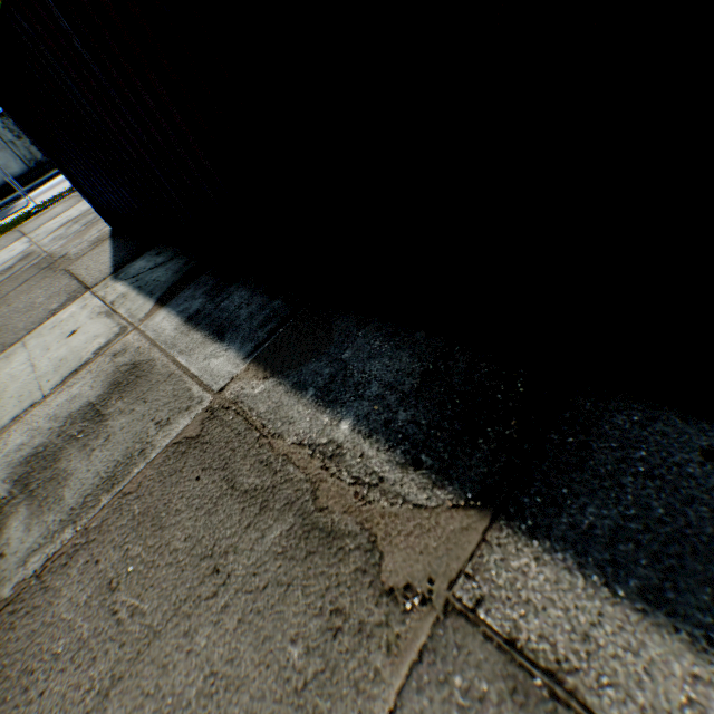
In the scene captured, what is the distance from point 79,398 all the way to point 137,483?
1.53 meters

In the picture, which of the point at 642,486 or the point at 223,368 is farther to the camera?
the point at 223,368

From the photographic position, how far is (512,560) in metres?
1.36

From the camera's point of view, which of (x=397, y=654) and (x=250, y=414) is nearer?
(x=397, y=654)

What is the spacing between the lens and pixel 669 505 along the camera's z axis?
1308mm

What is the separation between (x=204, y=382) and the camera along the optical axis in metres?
2.77

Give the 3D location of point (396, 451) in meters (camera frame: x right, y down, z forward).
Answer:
(0.20, 0.48, 1.83)

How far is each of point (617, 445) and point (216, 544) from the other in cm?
193

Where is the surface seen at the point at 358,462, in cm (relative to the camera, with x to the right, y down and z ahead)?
(1, 55, 186)

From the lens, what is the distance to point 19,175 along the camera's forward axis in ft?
73.5

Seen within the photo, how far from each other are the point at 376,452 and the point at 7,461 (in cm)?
327

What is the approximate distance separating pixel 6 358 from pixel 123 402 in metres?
2.97

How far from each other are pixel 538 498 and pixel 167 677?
173cm

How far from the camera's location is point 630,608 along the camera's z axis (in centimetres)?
117

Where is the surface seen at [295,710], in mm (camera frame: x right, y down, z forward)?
(-225, 1282, 1296)

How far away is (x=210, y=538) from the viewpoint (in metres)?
1.87

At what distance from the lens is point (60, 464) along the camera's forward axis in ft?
8.92

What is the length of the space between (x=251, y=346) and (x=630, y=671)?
8.73 feet

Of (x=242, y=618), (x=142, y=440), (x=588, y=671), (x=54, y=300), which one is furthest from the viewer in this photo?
(x=54, y=300)

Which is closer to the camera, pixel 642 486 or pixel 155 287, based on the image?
pixel 642 486

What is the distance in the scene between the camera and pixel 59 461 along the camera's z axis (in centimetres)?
275

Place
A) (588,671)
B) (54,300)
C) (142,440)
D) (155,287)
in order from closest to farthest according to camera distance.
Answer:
(588,671)
(142,440)
(155,287)
(54,300)

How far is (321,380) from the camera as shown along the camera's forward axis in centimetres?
234
